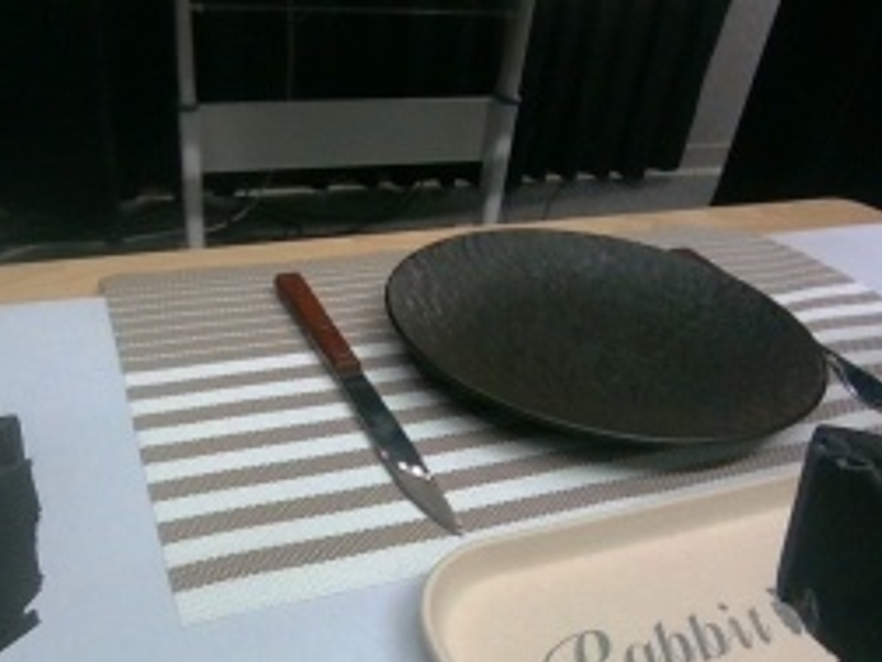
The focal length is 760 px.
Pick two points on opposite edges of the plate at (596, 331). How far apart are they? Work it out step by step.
Real span ≈ 20.2 cm
Edges: (385, 293), (825, 381)
Span in the image = sqrt((825 - 385)^2 + (381 - 293)^2) = 449 px
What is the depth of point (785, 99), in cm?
135.9
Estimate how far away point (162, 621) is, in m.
0.24
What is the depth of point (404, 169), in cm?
229.9
